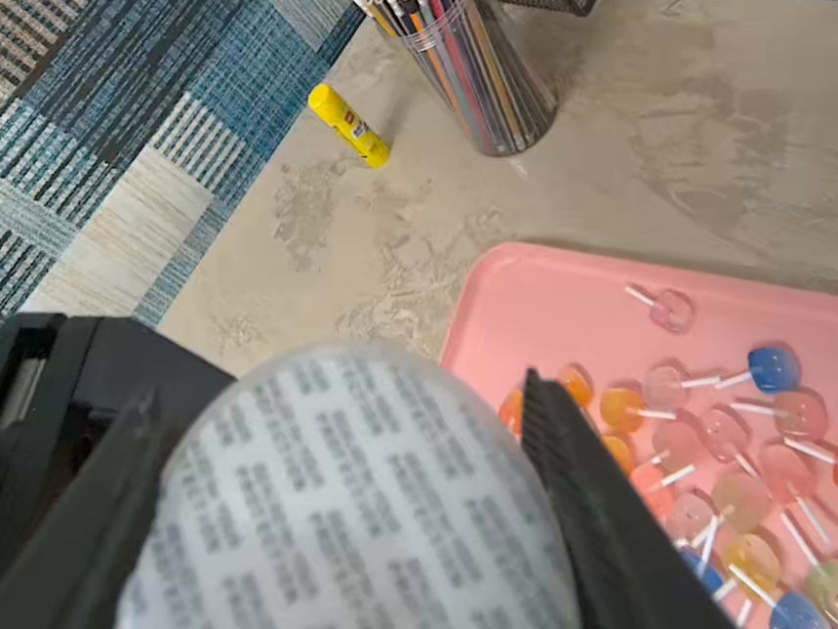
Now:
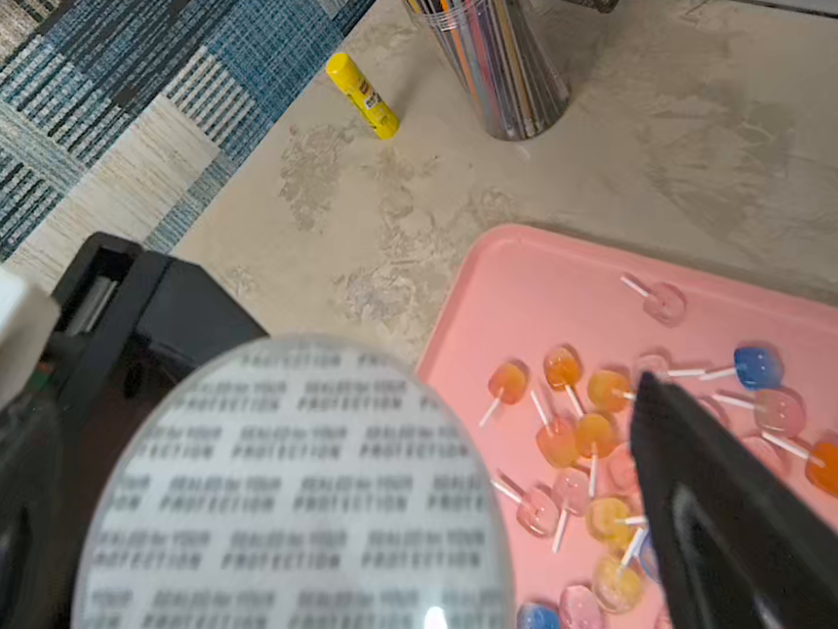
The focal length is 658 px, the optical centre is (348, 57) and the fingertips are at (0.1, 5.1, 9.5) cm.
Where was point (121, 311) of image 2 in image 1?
[53, 391]
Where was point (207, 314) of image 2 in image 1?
[151, 382]
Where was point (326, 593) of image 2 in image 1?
out of view
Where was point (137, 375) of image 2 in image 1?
[82, 450]
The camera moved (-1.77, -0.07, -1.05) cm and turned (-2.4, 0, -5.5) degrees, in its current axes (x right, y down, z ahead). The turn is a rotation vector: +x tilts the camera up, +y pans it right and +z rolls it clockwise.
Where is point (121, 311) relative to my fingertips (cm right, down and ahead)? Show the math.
Same point in image 1: (53, 391)
Lens distortion: small
Without the rotation = (53, 391) rotated by (2.4, 0, 5.5) degrees = (30, 328)
Disparity in x = 30 − 121 = -91 px
Pixels from centre = 30 − 348 = -318 px
Depth = (focal length × move right − pixels from centre × move ahead) / disparity = (658 × (-1.77) − (-318) × (-1.05)) / (-91) = (-1164.66 − 333.9) / (-91) = -1498.56 / (-91) = 16.5 cm
Right of the camera ≈ -5.7 cm
Down from the camera ≈ 5.9 cm
Offset = (right, down, depth) − fingertips = (-5.7, 5.9, 16.5) − (0.1, 5.1, 9.5) = (-5.8, 0.8, 7.0) cm
Is that point where the fingertips would close? no
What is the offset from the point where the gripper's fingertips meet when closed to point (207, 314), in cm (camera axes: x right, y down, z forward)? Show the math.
Same point in image 1: (151, 382)
Lens distortion: small
Without the rotation = (151, 382) rotated by (2.4, 0, 5.5) degrees = (126, 329)
Disparity in x = 126 − 207 = -81 px
Pixels from centre = 126 − 348 = -222 px
Depth = (focal length × move right − pixels from centre × move ahead) / disparity = (658 × (-1.77) − (-222) × (-1.05)) / (-81) = (-1164.66 − 233.1) / (-81) = -1397.76 / (-81) = 17.3 cm
Right of the camera ≈ -3.7 cm
Down from the camera ≈ 6.2 cm
Offset = (right, down, depth) − fingertips = (-3.7, 6.2, 17.3) − (0.1, 5.1, 9.5) = (-3.8, 1.1, 7.8) cm
Is that point where the fingertips would close? no
